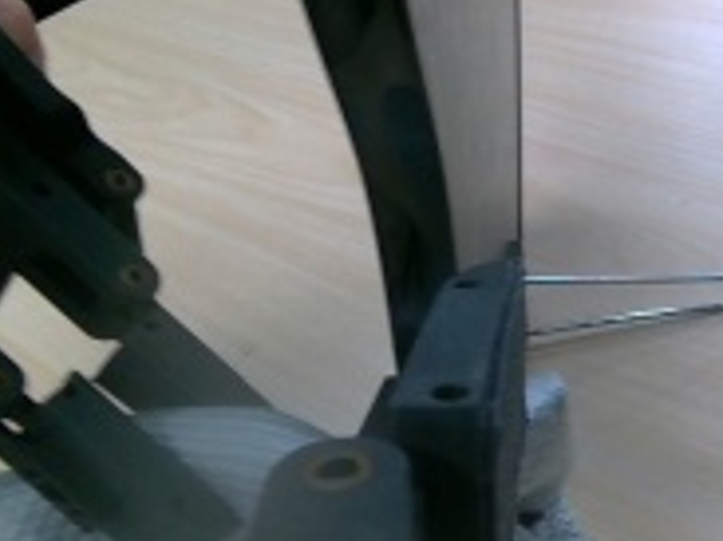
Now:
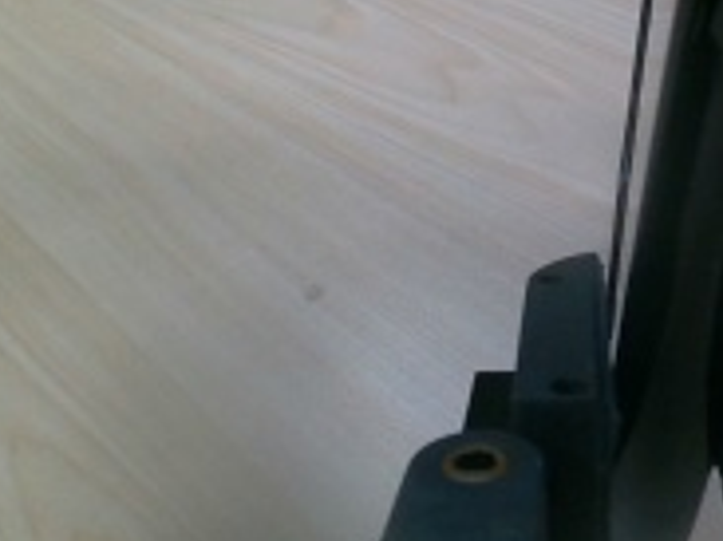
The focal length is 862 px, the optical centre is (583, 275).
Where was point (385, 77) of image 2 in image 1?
[297, 170]
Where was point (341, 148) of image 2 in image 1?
[264, 233]
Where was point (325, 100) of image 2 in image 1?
[249, 196]
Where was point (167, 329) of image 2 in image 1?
hidden
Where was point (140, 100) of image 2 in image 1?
hidden
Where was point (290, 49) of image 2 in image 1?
[216, 157]
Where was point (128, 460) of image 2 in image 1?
hidden
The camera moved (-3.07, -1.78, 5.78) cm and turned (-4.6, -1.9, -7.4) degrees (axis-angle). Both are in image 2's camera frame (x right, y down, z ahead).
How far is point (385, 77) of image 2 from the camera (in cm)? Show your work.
In image 1: (297, 170)
Lens distortion: small
Corrected for the turn = (297, 170) rotated by (4.6, 1.9, 7.4) degrees = (345, 66)
Shift in x = 345 - 385 = -40 px
Pixels from centre = 345 - 583 = -238 px
Depth = (focal length × move right - pixels from centre × move ahead) / shift = (862 × (-3.07) - (-238) × 5.78) / (-40) = (-2646.34 - (-1375.64)) / (-40) = -1270.7 / (-40) = 31.8 cm
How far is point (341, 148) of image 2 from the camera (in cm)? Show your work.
In image 1: (264, 233)
Lens distortion: small
Corrected for the turn = (264, 233) rotated by (4.6, 1.9, 7.4) degrees = (306, 125)
Shift in x = 306 - 341 = -35 px
Pixels from centre = 306 - 583 = -277 px
Depth = (focal length × move right - pixels from centre × move ahead) / shift = (862 × (-3.07) - (-277) × 5.78) / (-35) = (-2646.34 - (-1601.06)) / (-35) = -1045.28 / (-35) = 29.9 cm
